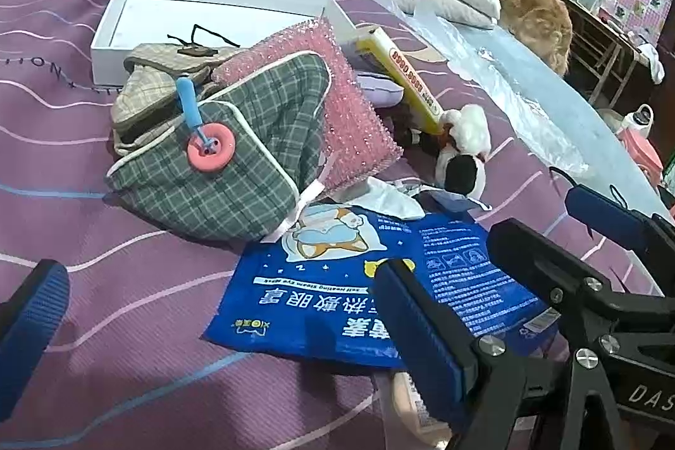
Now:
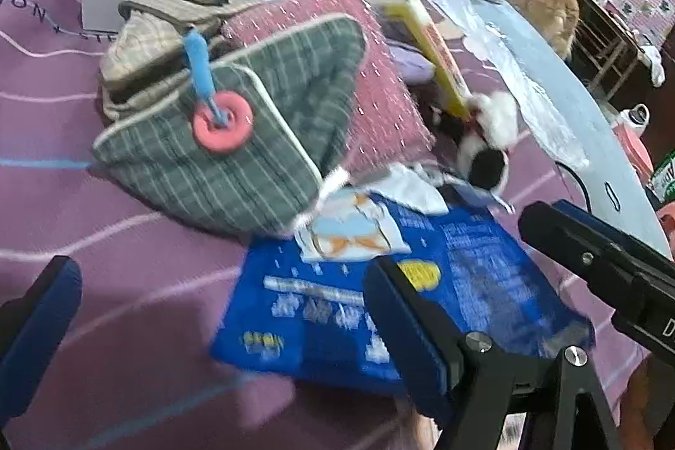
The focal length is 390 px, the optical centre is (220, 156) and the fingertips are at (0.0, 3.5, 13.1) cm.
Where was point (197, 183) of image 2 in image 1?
[193, 200]
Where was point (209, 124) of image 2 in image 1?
[199, 150]
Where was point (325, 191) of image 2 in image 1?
[303, 201]
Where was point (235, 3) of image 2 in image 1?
[224, 52]
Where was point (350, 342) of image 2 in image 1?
[328, 322]
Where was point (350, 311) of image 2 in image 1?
[328, 298]
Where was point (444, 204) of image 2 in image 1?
[421, 211]
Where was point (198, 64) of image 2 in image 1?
[187, 102]
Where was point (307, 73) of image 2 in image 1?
[278, 102]
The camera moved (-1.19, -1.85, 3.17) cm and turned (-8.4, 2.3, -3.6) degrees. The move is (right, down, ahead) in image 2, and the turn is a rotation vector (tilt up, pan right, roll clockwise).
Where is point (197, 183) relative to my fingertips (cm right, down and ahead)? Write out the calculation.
Same point in image 1: (193, 200)
Lens distortion: small
With the camera's turn undone = (193, 200) rotated by (8.4, -2.3, 3.6) degrees = (176, 140)
Shift in y = 140 - 183 = -43 px
Pixels from centre = 140 - 156 = -16 px
Depth = (focal length * move down - pixels from centre * move ahead) / shift = (390 * (-1.85) - (-16) * 3.17) / (-43) = (-721.5 - (-50.72)) / (-43) = -670.78 / (-43) = 15.6 cm
Right of the camera = (x - centre x) * depth / focal length = (197 - 220) * 15.6 / 390 = -0.9 cm
Down from the camera = (y - centre y) * depth / focal length = (183 - 156) * 15.6 / 390 = 1.1 cm
Offset = (right, down, depth) - fingertips = (-0.9, 1.1, 15.6) - (0.0, 3.5, 13.1) = (-0.9, -2.4, 2.5) cm
If I closed now, would that point be between the fingertips? no
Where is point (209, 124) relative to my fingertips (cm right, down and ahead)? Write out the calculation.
Same point in image 1: (199, 150)
Lens distortion: small
With the camera's turn undone = (199, 150) rotated by (8.4, -2.3, 3.6) degrees = (185, 90)
Shift in y = 90 - 124 = -34 px
Pixels from centre = 90 - 156 = -66 px
Depth = (focal length * move down - pixels from centre * move ahead) / shift = (390 * (-1.85) - (-66) * 3.17) / (-34) = (-721.5 - (-209.22)) / (-34) = -512.28 / (-34) = 15.1 cm
Right of the camera = (x - centre x) * depth / focal length = (209 - 220) * 15.1 / 390 = -0.4 cm
Down from the camera = (y - centre y) * depth / focal length = (124 - 156) * 15.1 / 390 = -1.2 cm
Offset = (right, down, depth) - fingertips = (-0.4, -1.2, 15.1) - (0.0, 3.5, 13.1) = (-0.4, -4.7, 2.0) cm
If I closed now, would that point be between the fingertips? no
